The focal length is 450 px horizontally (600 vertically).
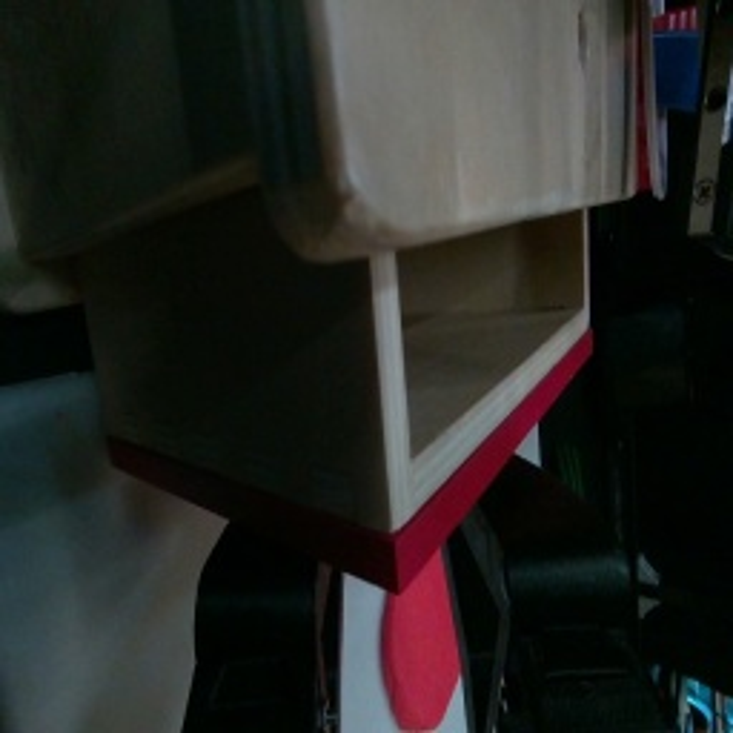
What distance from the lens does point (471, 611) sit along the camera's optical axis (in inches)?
4.20

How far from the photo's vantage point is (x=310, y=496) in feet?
0.229

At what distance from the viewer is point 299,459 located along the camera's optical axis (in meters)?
0.070

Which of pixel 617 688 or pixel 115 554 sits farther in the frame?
pixel 115 554

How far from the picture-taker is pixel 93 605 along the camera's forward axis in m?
0.114

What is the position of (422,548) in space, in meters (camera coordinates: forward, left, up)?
(0.067, -0.008, -0.020)

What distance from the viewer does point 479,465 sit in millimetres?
81

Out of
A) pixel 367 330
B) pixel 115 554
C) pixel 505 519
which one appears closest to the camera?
pixel 367 330

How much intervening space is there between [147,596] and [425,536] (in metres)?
0.095

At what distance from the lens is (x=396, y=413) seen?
61 millimetres

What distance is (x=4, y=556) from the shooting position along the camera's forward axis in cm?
9.9

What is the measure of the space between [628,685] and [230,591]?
0.202 feet

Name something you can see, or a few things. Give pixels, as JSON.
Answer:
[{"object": "open drawer", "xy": [485, 347]}]

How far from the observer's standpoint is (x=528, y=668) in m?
0.068

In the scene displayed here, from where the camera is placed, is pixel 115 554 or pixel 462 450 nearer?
pixel 462 450

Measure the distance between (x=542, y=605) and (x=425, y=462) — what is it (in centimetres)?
2.6

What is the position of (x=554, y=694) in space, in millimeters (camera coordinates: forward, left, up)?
(65, -28, -36)
